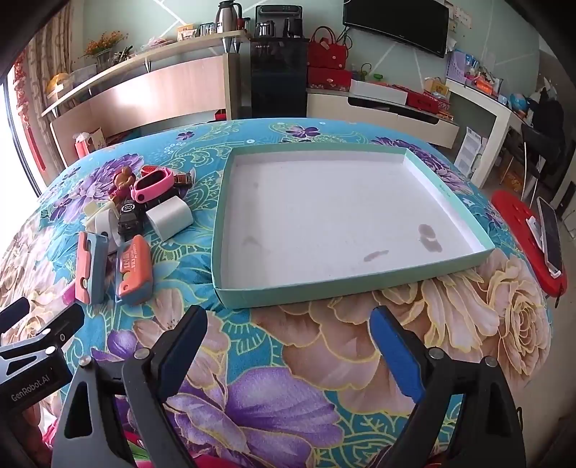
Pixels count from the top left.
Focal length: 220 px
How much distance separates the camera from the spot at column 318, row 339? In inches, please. 6.0 inches
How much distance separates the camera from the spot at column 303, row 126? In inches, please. 16.3 inches
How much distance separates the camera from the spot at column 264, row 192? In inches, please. 10.3 inches
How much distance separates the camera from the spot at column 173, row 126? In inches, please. 55.2 inches
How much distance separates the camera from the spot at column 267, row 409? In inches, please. 4.6 inches
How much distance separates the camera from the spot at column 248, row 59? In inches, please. 42.3 inches
